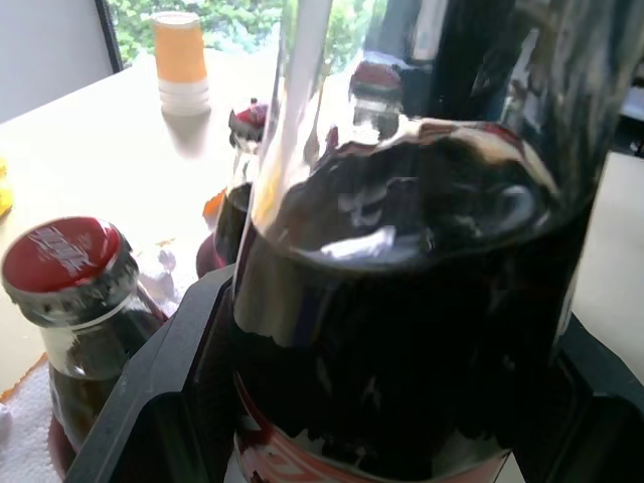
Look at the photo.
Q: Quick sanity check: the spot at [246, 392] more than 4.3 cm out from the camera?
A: Yes
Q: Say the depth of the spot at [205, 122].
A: 53.9 cm
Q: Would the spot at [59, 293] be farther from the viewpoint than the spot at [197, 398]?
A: Yes
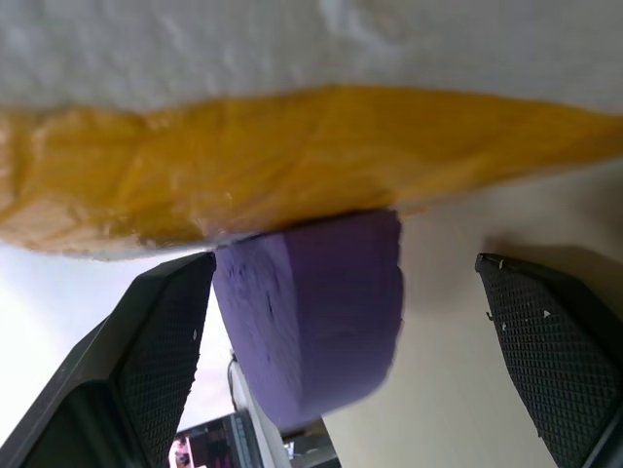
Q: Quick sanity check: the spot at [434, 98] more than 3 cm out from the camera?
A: Yes
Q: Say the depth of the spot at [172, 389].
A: 7.2 cm
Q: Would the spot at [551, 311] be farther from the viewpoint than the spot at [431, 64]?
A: Yes
